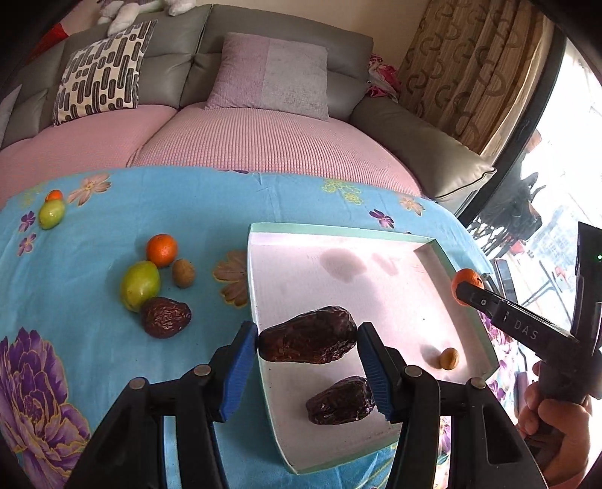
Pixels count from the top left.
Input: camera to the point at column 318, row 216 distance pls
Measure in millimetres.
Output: About 324 mm
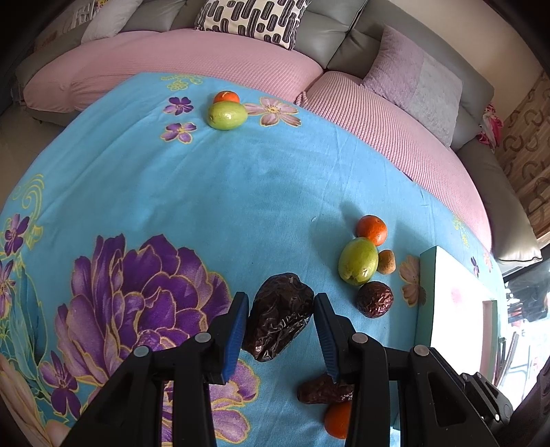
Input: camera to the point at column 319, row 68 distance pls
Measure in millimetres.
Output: About 603 mm
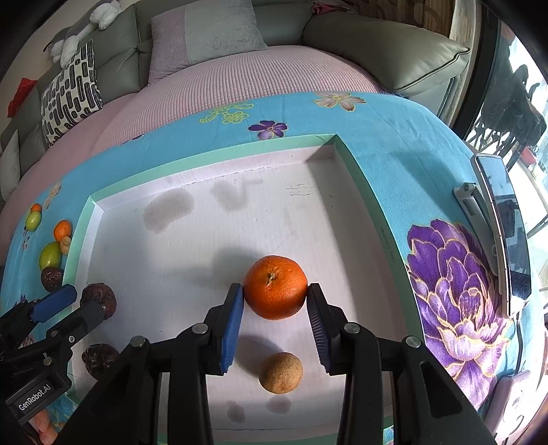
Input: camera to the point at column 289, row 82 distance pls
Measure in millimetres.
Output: About 322 mm
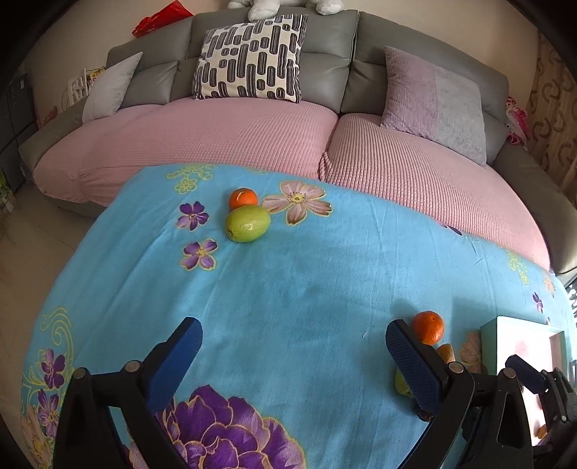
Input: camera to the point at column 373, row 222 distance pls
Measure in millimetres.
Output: About 273 mm
